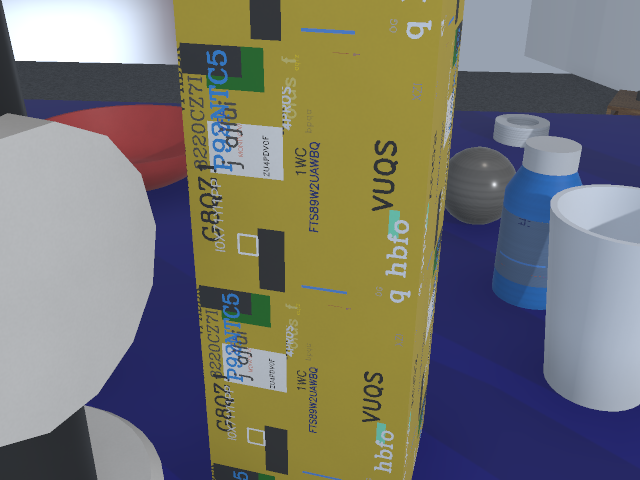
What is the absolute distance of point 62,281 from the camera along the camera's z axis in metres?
0.17

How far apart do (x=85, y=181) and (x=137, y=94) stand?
418.2 centimetres

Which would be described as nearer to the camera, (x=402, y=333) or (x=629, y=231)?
(x=402, y=333)

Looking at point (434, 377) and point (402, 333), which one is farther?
point (434, 377)

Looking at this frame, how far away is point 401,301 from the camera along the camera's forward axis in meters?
0.20

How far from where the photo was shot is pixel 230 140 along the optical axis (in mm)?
196

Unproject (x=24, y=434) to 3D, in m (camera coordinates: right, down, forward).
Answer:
(-0.073, 0.048, 0.169)

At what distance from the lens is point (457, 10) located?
0.21m

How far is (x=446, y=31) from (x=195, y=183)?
0.277 feet

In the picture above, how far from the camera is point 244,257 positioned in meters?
0.21

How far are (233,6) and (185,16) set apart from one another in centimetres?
1.4

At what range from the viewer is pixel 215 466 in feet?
0.84

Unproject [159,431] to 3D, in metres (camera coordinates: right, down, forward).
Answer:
(-0.072, 0.086, 0.305)

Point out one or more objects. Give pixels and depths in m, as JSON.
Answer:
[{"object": "ball", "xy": [477, 185], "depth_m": 0.471}, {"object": "cup", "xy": [594, 297], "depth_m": 0.292}]

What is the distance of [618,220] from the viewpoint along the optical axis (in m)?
0.33

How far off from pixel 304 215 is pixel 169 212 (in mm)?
340

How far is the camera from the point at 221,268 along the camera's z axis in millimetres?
216

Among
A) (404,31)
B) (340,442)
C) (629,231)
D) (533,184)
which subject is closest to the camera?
(404,31)
